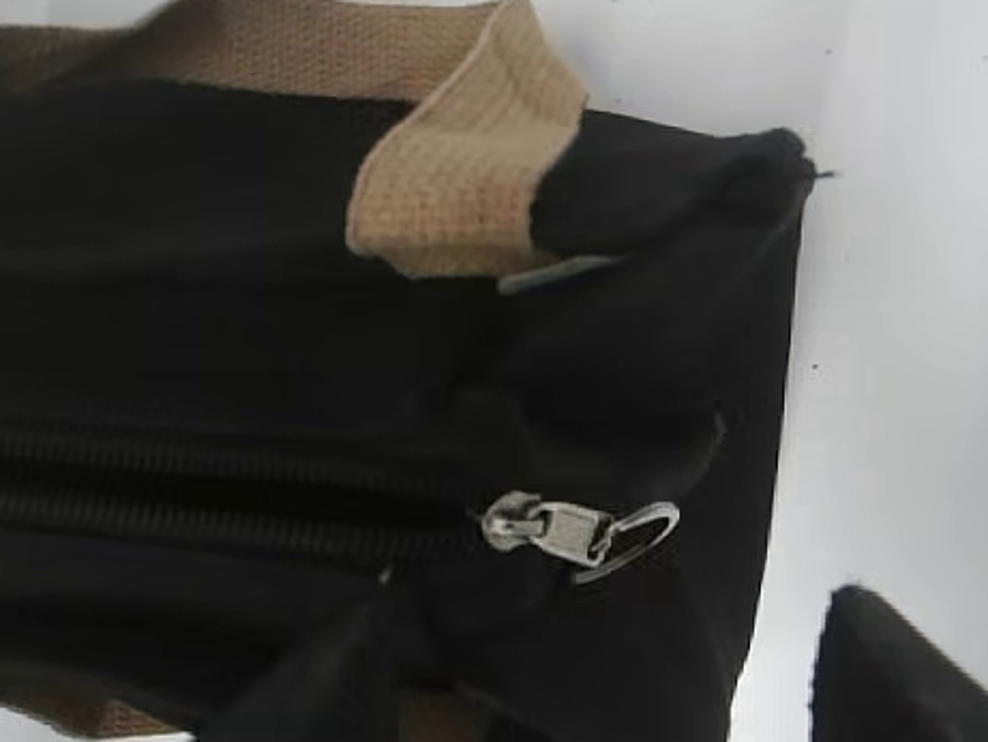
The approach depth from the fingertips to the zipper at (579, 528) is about 4.2 cm.
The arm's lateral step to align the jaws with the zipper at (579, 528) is 0.3 cm left.
